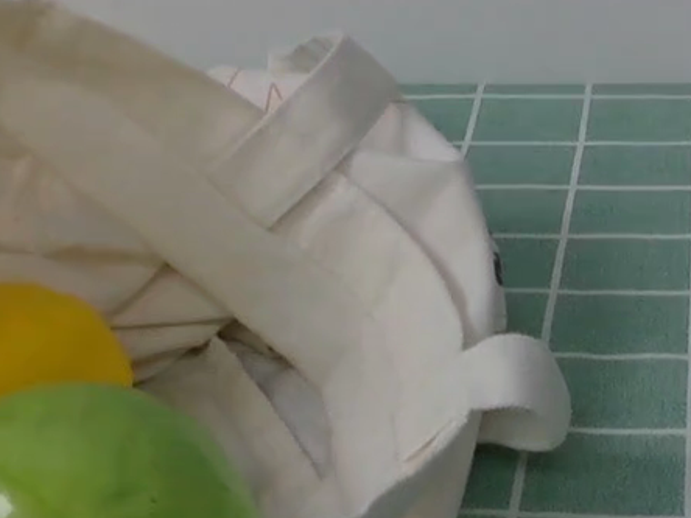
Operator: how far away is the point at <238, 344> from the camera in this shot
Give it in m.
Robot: It's about 0.421 metres away.
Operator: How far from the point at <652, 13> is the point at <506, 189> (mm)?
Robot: Somewhere around 116 millimetres.
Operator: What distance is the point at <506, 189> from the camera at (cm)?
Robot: About 49.2 centimetres.
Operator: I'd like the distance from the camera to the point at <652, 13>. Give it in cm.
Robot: 55.5 centimetres from the camera.
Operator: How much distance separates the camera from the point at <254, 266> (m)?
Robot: It's 0.396 metres away.
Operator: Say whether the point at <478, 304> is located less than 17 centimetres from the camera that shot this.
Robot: No.
